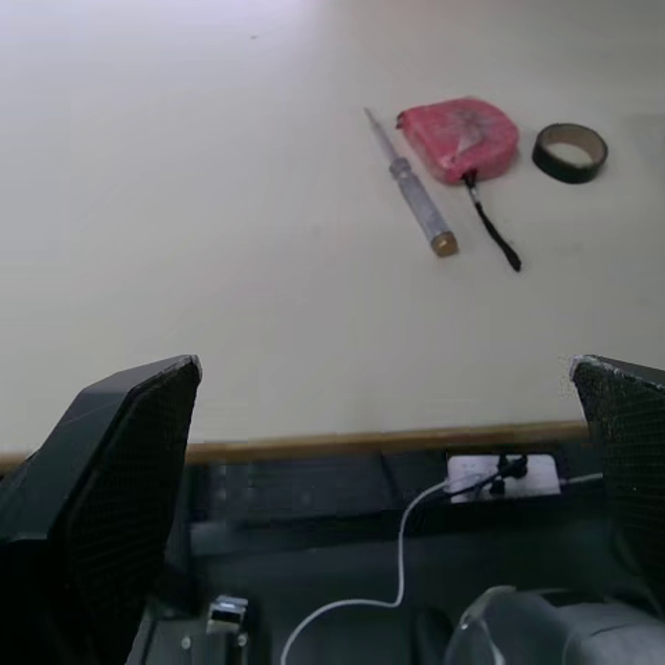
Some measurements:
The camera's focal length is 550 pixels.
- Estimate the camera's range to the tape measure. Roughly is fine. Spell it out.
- three hundred eleven millimetres
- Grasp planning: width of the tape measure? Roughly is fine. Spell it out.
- sixty millimetres
